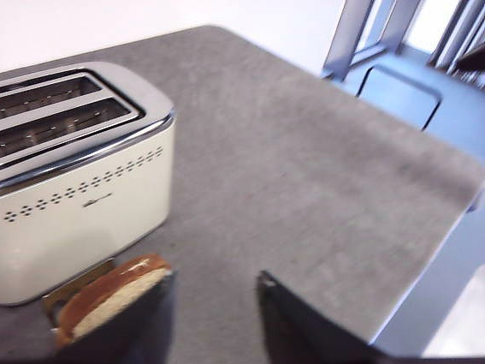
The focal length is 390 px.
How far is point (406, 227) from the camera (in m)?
0.61
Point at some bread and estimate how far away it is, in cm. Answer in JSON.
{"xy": [105, 297], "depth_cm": 29.1}
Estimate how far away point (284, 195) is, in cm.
62.3
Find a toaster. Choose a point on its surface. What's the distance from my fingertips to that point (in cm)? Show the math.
Where the fingertips would meet: at (217, 284), depth ≈ 13.3 cm
Toaster: at (56, 158), depth ≈ 33.7 cm
Ahead = object depth - fingertip depth = 33.7 - 13.3 = 20.4 cm
Right of the fingertips ≈ -14.0 cm
Down from the fingertips ≈ -6.8 cm
Distance = √(ahead² + right² + down²) = √(20.4² + (-14.0)² + (-6.8)²) = 25.7 cm
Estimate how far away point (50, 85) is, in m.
0.42
